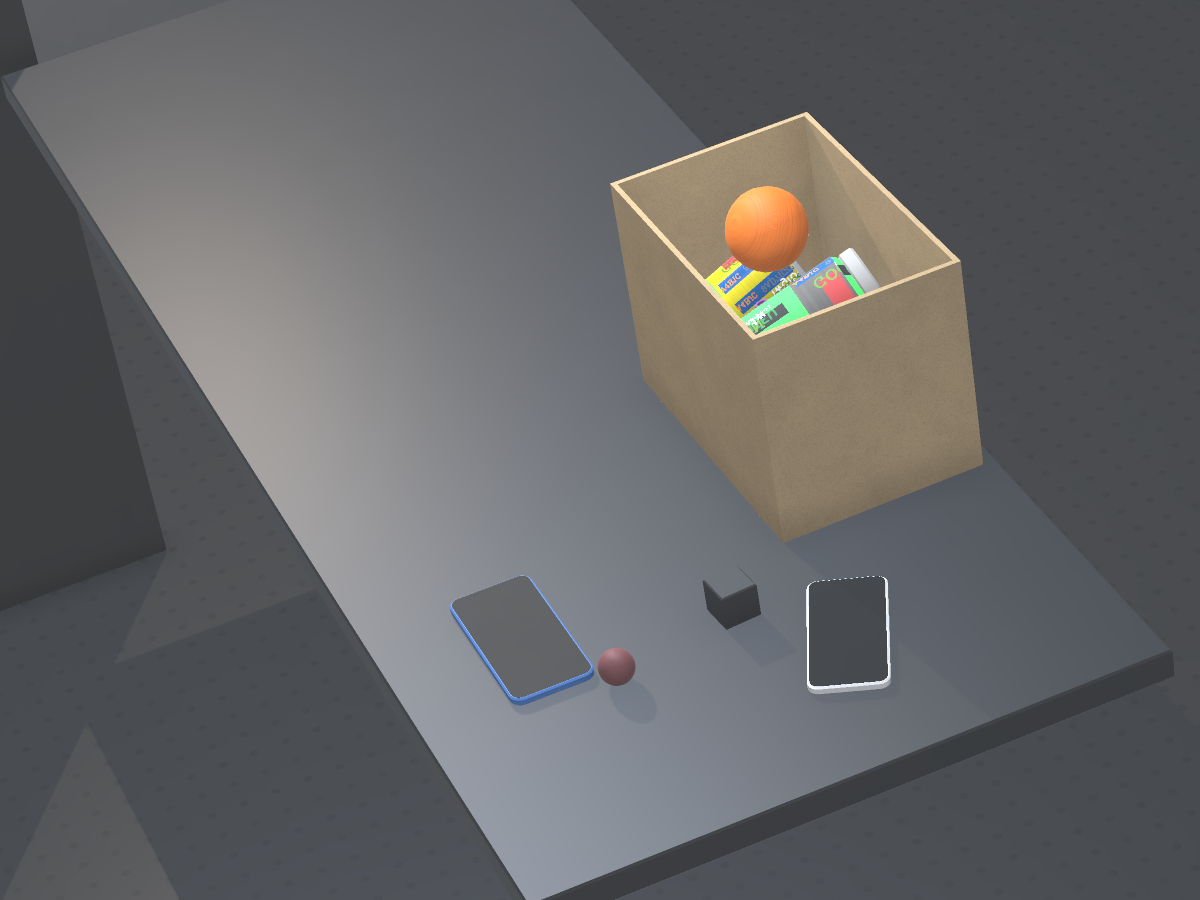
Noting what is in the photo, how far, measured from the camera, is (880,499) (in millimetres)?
3567

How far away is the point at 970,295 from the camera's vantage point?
16.584ft

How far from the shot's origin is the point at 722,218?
3.714 meters

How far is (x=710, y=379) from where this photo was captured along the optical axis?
3.574 metres

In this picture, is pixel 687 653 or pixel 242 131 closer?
pixel 687 653

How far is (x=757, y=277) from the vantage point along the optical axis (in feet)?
11.923

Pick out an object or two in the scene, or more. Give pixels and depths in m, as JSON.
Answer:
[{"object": "block", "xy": [731, 597], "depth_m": 3.442}]

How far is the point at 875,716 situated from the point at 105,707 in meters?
1.528

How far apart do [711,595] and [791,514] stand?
124 mm

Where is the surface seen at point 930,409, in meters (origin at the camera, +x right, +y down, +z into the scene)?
(0.290, -0.036, 3.538)

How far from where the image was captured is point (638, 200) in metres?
3.664

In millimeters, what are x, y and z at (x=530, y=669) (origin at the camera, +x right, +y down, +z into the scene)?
(-59, 188, 3442)

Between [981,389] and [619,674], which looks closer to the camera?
[619,674]

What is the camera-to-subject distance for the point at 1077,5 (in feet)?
18.316

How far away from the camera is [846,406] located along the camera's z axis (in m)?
3.497

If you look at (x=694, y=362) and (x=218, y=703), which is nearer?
(x=694, y=362)

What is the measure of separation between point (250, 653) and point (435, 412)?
0.972 meters

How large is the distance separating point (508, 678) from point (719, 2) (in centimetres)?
245.4
